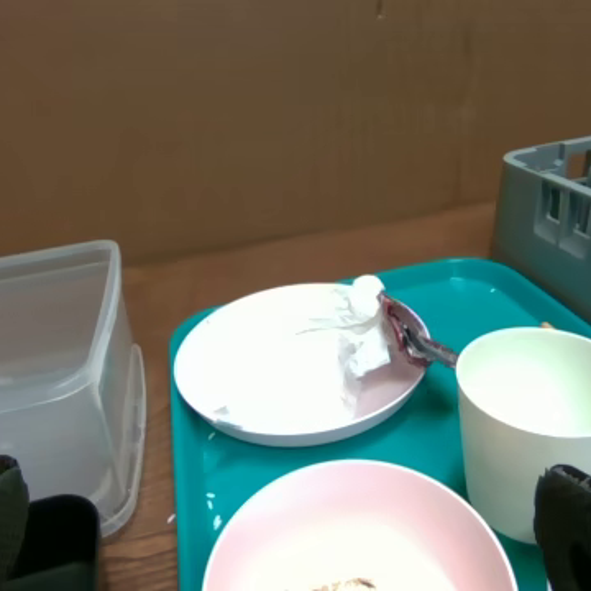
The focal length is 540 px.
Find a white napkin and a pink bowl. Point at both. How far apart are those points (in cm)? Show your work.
White napkin: pixel (365, 329), depth ~ 34.2 cm
Pink bowl: pixel (357, 534), depth ~ 25.8 cm
Gap in the image plane ~ 9.6 cm
Depth gap = 34.2 - 25.8 = 8.4 cm
Total distance = sqrt(gap in the image plane**2 + depth gap**2) = sqrt(9.6**2 + 8.4**2) = 12.8 cm
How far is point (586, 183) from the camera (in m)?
0.490
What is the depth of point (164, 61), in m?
0.529
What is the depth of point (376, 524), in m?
0.258
